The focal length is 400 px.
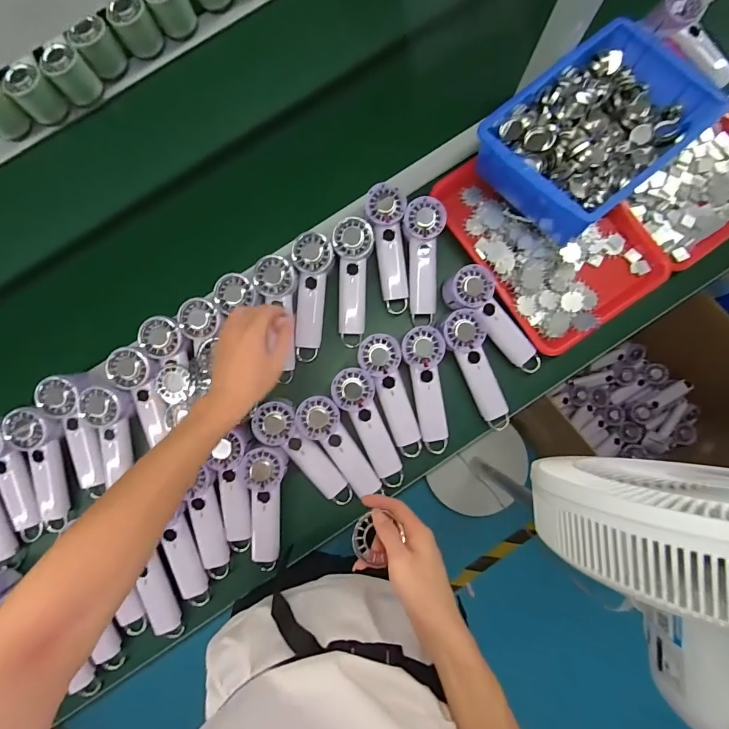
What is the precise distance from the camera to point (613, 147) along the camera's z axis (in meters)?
0.625

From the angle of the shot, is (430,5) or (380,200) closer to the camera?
(380,200)

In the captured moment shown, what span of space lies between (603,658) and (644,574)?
145.1cm

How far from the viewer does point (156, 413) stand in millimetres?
626

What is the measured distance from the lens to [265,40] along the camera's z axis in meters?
0.789

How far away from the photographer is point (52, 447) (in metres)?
0.617

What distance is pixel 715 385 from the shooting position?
1.129 meters

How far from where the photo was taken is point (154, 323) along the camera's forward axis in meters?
0.591

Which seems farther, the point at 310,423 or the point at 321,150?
the point at 321,150

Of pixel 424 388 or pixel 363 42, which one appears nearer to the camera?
pixel 424 388

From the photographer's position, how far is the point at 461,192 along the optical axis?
0.666 m

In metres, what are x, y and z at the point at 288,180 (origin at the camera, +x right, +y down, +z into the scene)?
(-0.154, -0.372, 0.808)

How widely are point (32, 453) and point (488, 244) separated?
30.50 inches

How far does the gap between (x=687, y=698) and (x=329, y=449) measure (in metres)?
0.454

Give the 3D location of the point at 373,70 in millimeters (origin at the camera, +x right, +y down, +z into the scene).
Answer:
(16, -530, 718)

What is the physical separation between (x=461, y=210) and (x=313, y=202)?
1.053 ft

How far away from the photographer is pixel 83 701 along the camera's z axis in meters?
0.605

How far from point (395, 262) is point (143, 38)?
59.0 cm

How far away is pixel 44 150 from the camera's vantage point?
768 mm

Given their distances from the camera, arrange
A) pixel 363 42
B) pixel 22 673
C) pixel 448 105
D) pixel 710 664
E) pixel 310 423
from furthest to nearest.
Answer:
pixel 363 42, pixel 448 105, pixel 310 423, pixel 710 664, pixel 22 673

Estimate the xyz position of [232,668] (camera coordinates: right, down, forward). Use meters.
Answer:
(-0.138, 0.319, 0.428)

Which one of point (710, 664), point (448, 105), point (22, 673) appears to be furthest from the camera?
point (448, 105)

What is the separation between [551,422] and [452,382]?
59.7 cm
